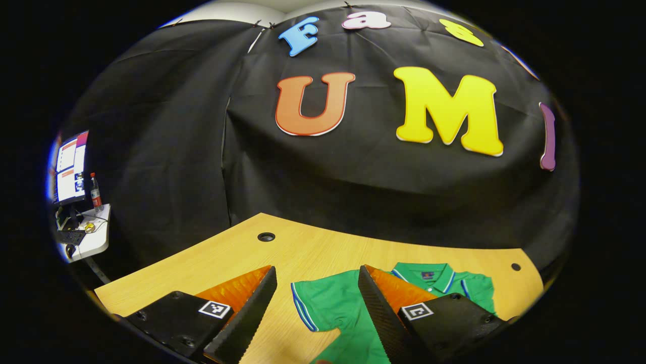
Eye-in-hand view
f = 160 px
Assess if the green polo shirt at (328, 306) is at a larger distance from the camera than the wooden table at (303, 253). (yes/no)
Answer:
no
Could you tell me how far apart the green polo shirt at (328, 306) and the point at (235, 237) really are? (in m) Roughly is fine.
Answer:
About 0.34 m.
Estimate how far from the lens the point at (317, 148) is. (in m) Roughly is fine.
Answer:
That's 0.56 m.
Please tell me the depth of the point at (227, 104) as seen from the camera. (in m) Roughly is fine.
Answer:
About 0.65 m from the camera.
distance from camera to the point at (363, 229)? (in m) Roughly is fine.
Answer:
Roughly 0.56 m from the viewpoint.
